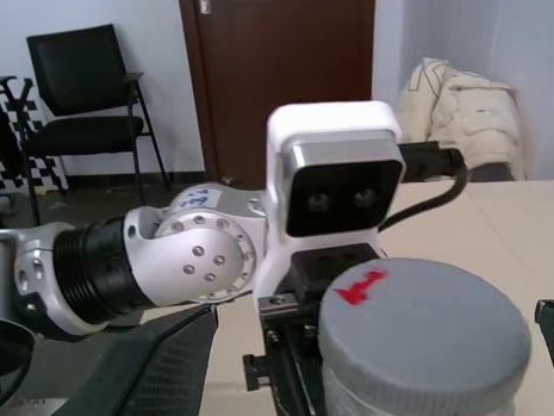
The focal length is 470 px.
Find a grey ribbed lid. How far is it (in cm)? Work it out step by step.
Location: (434, 348)
Endpoints: (319, 327), (527, 353)
Size in pixels = √((527 - 319)² + (353 - 327)²) = 210 px
Actual size ≈ 4.6 cm
Distance from the camera = focal length × actual size / size in pixels = 470 × 4.6 / 210 = 10.3 cm
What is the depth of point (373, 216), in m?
0.186
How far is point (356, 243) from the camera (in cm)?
19.7
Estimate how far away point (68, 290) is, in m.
0.240
